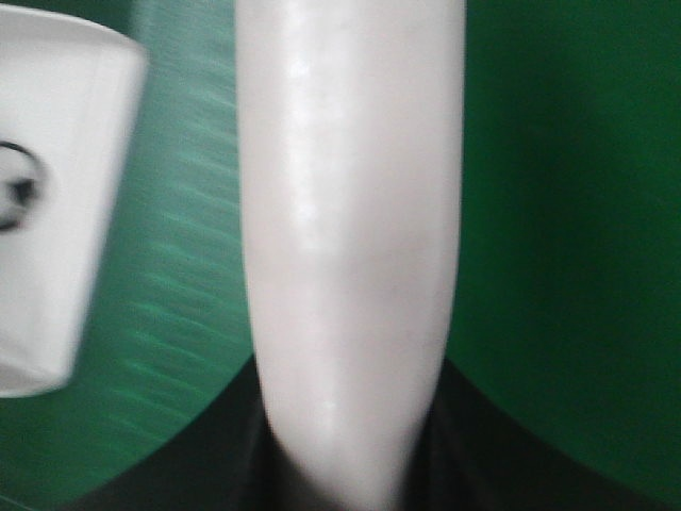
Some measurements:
(1) Find the distance between the surface at column 255, row 266 and the camera. (in millimetres)
Solution: around 93 mm
(2) Say which is nearer to the lens: the surface at column 383, row 242 or the surface at column 545, row 437.
Solution: the surface at column 383, row 242
(3) Which is at less depth: the surface at column 298, row 438 or the surface at column 563, row 252?
Solution: the surface at column 298, row 438
(4) Estimate the camera's range to the surface at column 322, row 33. (in millimetres)
Solution: around 78 mm
(5) Give the depth of the surface at column 276, row 35 relative to the camera. (in millimetres)
Solution: around 81 mm
(6) What's the distance between the surface at column 563, row 252 and the surface at column 298, row 438? (in millimetres)
Solution: around 243 mm
